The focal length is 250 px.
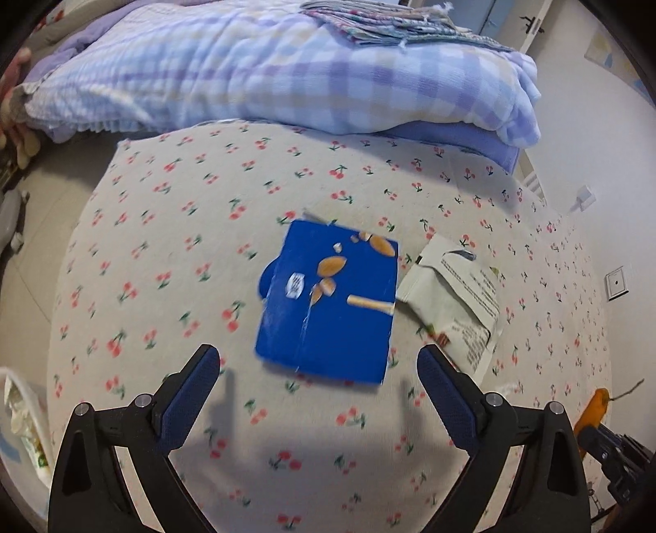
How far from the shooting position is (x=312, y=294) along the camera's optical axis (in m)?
0.136

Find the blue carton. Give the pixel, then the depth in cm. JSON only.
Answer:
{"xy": [328, 304], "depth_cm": 13.6}

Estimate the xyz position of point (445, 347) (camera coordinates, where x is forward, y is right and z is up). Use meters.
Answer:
(0.152, 0.084, -0.047)

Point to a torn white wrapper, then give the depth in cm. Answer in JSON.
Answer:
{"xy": [455, 295], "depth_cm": 15.9}

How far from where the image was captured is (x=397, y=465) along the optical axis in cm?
12.0

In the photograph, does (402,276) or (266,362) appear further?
(402,276)

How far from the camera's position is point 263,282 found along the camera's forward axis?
0.150 metres

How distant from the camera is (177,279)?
0.483 ft

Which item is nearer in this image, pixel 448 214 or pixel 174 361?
pixel 174 361

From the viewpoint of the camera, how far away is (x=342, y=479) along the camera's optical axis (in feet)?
0.372

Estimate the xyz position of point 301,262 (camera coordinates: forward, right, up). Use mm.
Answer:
(143, -11, 8)

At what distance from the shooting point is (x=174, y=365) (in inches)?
4.96

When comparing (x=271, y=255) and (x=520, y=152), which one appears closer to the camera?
(x=271, y=255)

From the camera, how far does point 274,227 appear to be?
0.173 m

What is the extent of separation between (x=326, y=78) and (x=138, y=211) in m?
0.199

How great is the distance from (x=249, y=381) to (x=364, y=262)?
0.097 m

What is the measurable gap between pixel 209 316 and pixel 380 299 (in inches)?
4.04

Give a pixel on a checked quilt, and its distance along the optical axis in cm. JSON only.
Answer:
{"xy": [287, 70], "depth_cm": 18.0}

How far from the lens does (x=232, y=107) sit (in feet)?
0.741

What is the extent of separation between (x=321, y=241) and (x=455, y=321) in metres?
0.106
